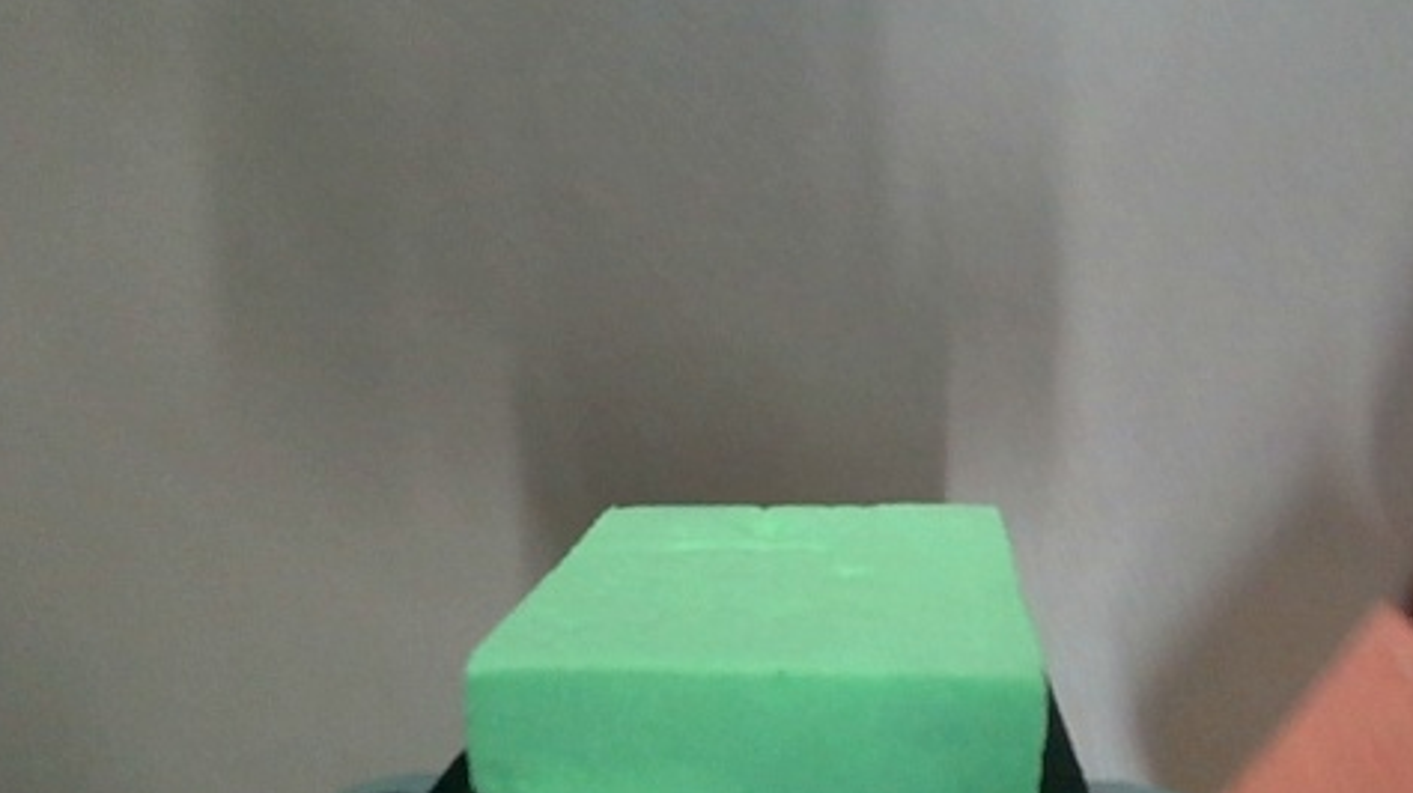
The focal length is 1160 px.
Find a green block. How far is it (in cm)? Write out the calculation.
Location: (752, 725)
Opposite edges: (472, 764), (1038, 764)
Span in pixels = 1038 - 472 = 566 px
Physical span ≈ 5.7 cm
Depth = focal length × physical span / span in pixels = 1160 × 5.7 / 566 = 11.7 cm
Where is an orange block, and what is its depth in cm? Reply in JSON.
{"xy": [1402, 752], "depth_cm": 17.1}
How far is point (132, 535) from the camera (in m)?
0.205
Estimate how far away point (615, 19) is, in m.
0.197
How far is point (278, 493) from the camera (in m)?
0.204
